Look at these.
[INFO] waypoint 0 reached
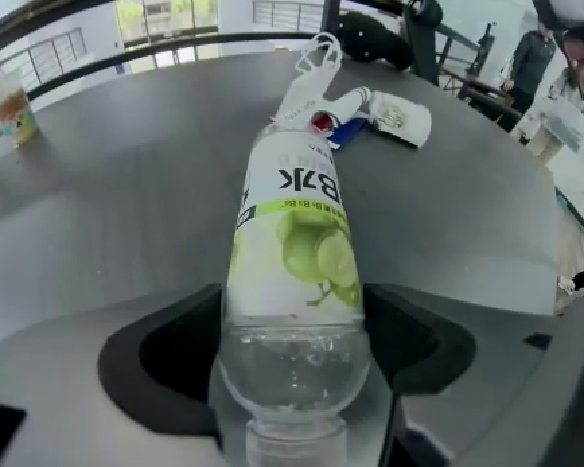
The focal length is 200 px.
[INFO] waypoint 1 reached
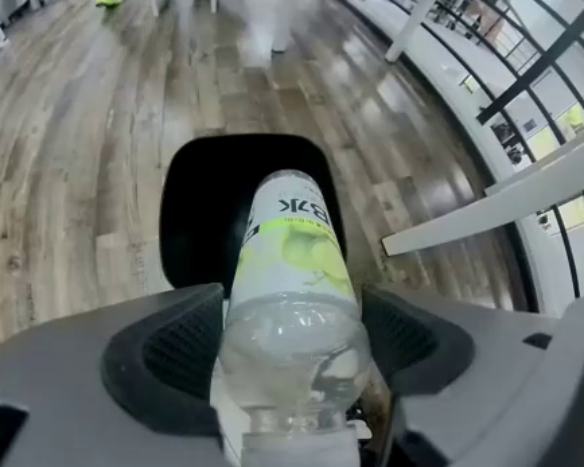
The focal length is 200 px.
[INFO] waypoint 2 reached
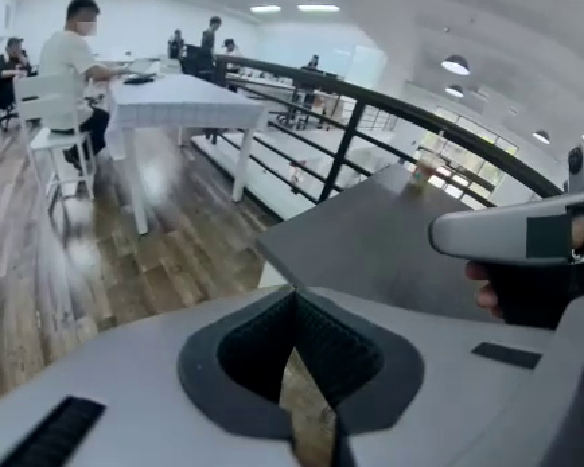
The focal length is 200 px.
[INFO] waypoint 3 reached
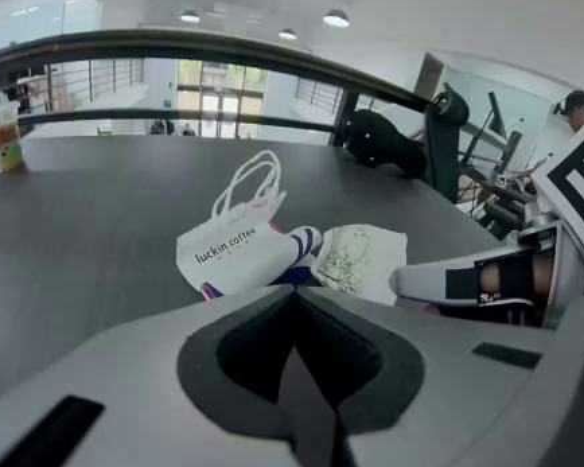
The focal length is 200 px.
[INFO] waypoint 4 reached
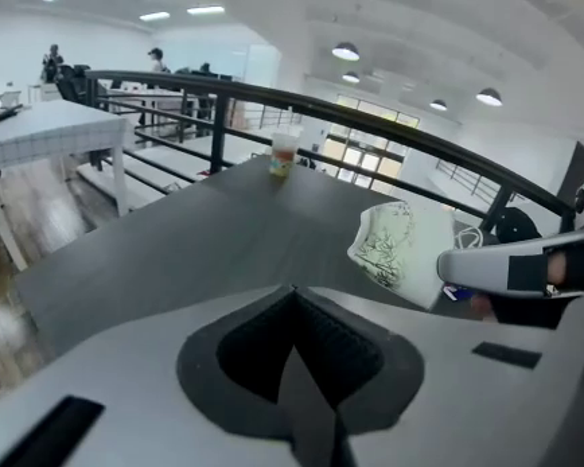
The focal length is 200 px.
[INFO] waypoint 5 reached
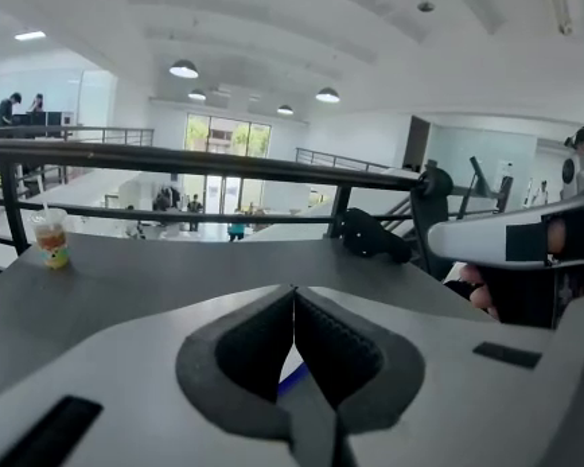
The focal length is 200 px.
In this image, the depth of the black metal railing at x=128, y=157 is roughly 50.2 cm.
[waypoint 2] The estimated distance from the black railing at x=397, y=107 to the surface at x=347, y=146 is 34.7 cm.
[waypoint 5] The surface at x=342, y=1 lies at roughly 200.9 cm from the camera.
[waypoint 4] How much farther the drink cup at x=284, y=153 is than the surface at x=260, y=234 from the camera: 20.4 cm.
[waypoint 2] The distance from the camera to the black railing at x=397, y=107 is 76.3 cm.
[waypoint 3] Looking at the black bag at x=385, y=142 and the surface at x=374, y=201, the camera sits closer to the surface at x=374, y=201.
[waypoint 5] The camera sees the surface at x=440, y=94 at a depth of 284.6 cm.
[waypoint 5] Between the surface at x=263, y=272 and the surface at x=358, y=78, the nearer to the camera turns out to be the surface at x=263, y=272.
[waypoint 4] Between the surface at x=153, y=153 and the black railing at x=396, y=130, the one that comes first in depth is the black railing at x=396, y=130.
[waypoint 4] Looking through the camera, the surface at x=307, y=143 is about 731.7 cm away.
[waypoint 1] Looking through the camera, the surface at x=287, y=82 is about 62.4 cm away.
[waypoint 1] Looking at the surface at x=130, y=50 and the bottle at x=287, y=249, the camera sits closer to the bottle at x=287, y=249.
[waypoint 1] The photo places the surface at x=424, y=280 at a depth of 57.3 cm.
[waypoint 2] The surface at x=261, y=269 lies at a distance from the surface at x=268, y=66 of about 133.4 cm.
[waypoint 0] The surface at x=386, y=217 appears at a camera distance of 19.1 cm.
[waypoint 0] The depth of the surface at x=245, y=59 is 41.3 cm.
